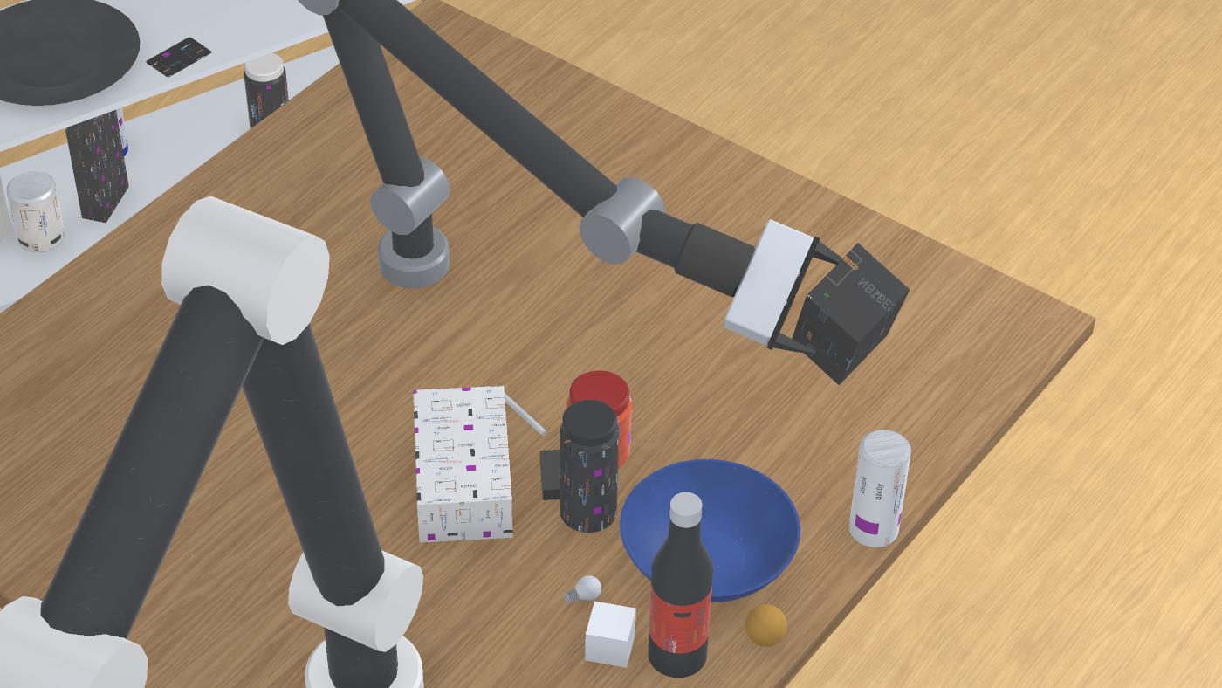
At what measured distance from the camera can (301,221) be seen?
287.1cm

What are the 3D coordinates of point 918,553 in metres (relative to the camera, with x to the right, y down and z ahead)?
(0.430, 0.292, 3.322)

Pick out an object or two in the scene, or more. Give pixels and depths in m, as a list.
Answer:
- cube [610, 634]: 2.380 m
- bowl [731, 523]: 2.533 m

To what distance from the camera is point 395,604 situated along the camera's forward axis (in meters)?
2.239

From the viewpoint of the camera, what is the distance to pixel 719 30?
13.638ft

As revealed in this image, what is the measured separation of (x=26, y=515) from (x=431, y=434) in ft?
1.442

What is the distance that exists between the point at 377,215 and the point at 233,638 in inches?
22.05

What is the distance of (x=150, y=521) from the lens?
5.802 feet

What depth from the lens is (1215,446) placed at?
11.402 feet

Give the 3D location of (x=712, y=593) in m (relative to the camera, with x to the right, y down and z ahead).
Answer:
(0.105, 0.259, 2.467)

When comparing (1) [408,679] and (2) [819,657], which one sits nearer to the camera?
(1) [408,679]

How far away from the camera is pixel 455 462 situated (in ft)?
8.250

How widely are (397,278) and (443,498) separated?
15.40 inches

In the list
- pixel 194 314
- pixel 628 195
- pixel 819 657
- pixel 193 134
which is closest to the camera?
pixel 194 314

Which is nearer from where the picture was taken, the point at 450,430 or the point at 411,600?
the point at 411,600

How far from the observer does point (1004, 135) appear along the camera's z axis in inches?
156.22

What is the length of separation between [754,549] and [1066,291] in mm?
1352

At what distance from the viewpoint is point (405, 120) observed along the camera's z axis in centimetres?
268.1
